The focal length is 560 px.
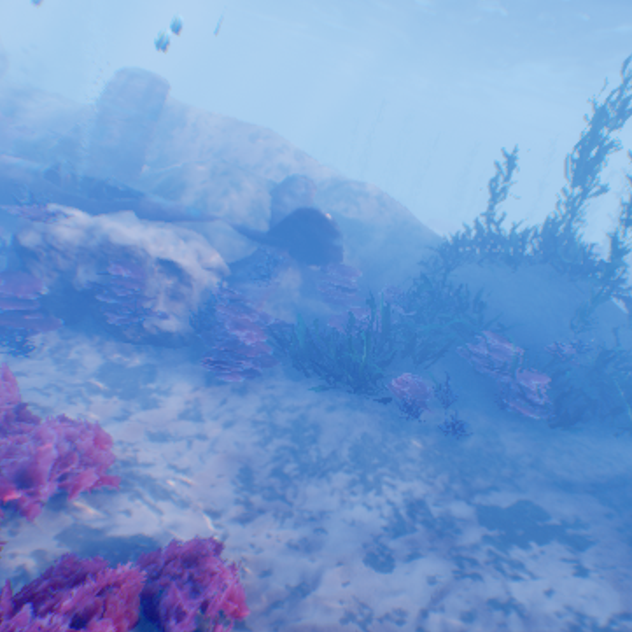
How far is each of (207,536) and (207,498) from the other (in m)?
2.03

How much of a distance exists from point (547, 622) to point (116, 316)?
30.6ft

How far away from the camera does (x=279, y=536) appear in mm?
7495

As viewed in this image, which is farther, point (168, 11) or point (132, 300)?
point (168, 11)

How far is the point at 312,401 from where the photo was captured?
35.8 feet

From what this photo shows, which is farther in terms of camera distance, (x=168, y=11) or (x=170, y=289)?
(x=168, y=11)

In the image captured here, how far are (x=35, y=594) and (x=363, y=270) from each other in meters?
12.0

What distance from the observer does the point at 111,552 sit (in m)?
6.15

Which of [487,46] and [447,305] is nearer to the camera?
[447,305]

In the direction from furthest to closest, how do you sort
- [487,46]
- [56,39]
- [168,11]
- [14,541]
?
[168,11]
[56,39]
[487,46]
[14,541]

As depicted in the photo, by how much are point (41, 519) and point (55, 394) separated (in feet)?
13.4

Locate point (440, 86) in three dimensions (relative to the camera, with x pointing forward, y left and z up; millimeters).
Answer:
(64315, -14447, 25865)

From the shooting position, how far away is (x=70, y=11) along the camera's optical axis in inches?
2107

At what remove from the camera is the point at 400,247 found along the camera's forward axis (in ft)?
51.9

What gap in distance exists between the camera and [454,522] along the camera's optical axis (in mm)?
7649

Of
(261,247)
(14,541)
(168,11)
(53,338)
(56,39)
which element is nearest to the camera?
(14,541)

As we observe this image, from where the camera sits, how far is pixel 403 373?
1205 centimetres

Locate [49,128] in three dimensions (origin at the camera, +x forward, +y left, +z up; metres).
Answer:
(22.52, 9.72, 6.87)

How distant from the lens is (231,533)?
290 inches

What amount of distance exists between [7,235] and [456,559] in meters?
13.5

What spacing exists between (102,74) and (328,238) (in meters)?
50.9

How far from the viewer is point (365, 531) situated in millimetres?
7624

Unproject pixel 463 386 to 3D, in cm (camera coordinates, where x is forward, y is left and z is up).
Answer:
(1168, -320, -152)
